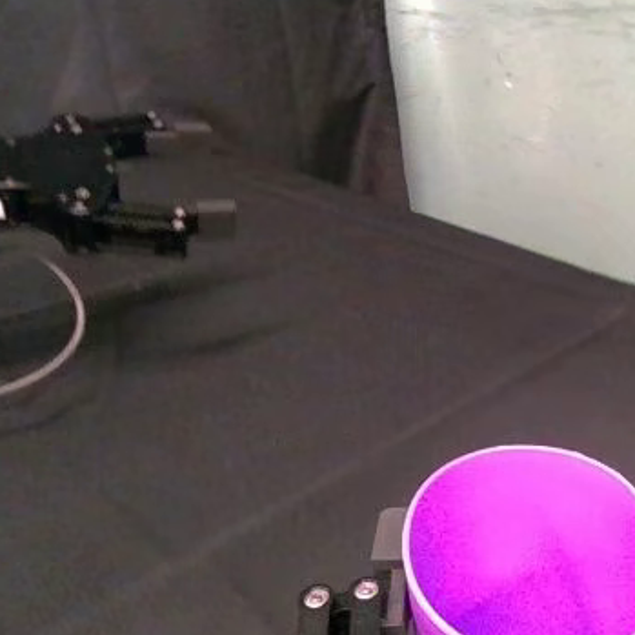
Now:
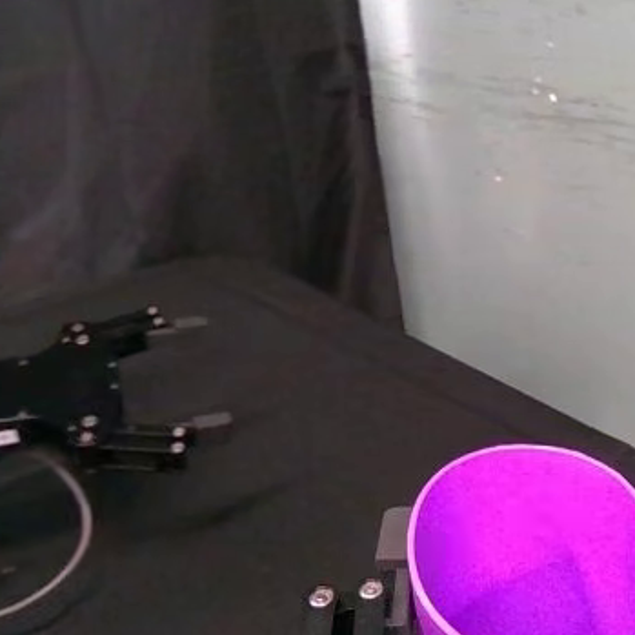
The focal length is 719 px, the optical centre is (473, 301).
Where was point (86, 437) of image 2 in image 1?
[78, 208]
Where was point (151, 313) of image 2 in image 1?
[150, 117]
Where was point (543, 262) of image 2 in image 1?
[555, 170]
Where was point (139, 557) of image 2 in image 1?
[137, 375]
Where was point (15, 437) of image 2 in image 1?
[2, 211]
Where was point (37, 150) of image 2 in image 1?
[32, 34]
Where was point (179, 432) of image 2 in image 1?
[180, 212]
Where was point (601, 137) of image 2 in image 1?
[617, 26]
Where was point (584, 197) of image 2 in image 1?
[599, 93]
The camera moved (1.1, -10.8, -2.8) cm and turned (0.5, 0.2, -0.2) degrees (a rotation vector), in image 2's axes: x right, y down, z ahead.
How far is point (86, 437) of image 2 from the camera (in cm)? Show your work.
In image 1: (78, 208)
Lens distortion: small
With the camera's turn undone = (78, 208) rotated by (-0.5, -0.2, 0.2) degrees = (75, 213)
Disparity in y = 213 - 437 = -224 px
Pixels from centre = 213 - 301 = -88 px
Depth = (focal length × move down - pixels from centre × move ahead) / disparity = (719 × (-10.8) - (-88) × (-2.8)) / (-224) = (-7765.2 - 246.4) / (-224) = -8011.6 / (-224) = 35.8 cm
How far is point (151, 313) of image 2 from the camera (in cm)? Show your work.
In image 1: (150, 117)
Lens distortion: small
With the camera's turn undone = (150, 117) rotated by (-0.5, -0.2, 0.2) degrees = (148, 122)
Disparity in y = 122 - 313 = -191 px
Pixels from centre = 122 - 301 = -179 px
Depth = (focal length × move down - pixels from centre × move ahead) / disparity = (719 × (-10.8) - (-179) × (-2.8)) / (-191) = (-7765.2 - 501.2) / (-191) = -8266.4 / (-191) = 43.3 cm
